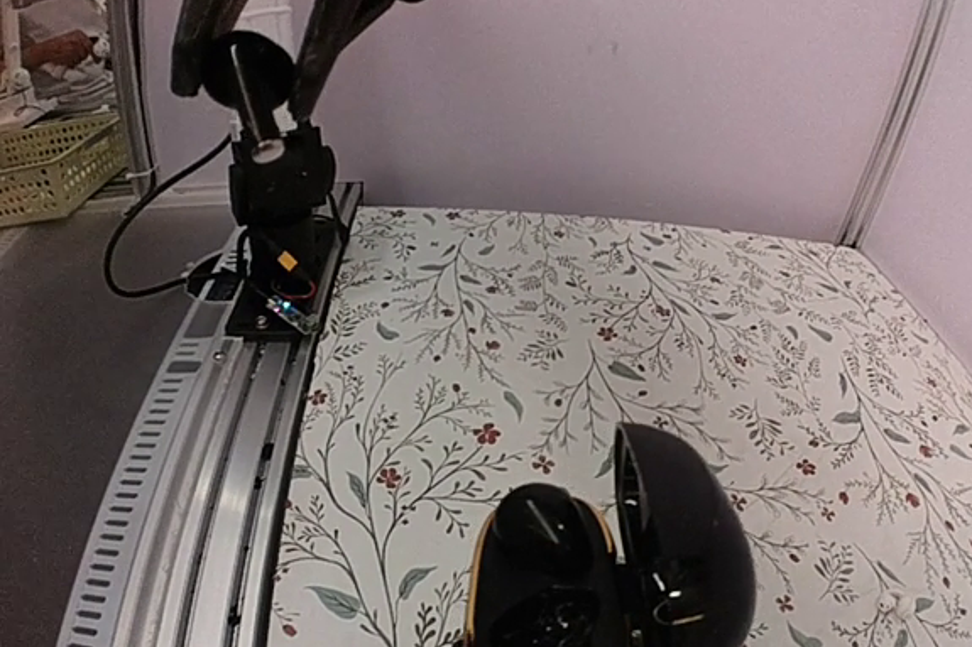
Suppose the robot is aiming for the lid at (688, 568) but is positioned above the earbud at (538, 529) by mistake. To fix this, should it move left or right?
right

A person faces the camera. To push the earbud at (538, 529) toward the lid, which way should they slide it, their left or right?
left

